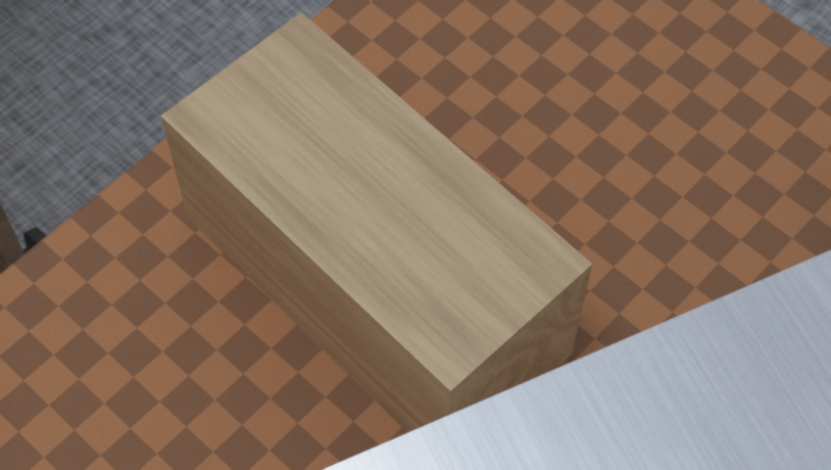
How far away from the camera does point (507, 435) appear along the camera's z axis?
0.254m

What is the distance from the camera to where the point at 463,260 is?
1.407ft

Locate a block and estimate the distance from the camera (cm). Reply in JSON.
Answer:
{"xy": [373, 228], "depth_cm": 43.4}

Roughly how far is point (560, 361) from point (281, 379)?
0.091 m

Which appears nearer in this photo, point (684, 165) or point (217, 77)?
point (217, 77)

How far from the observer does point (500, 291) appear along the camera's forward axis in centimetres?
42.4

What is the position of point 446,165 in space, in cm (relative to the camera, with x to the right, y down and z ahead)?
(0.9, -2.1, 44.5)

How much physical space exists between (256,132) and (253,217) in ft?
0.086

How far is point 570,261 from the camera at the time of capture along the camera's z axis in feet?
1.407

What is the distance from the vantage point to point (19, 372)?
18.88 inches

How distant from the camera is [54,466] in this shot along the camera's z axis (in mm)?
464

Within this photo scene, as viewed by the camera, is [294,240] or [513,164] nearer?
[294,240]

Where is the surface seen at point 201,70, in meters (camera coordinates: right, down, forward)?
(-0.247, -0.190, 1.699)

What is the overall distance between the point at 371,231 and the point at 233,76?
71 mm

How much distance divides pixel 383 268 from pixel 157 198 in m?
0.119

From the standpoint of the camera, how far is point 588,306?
0.492m

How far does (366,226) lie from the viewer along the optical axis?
43.5 centimetres

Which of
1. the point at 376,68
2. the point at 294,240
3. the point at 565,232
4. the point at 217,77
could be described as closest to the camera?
the point at 294,240
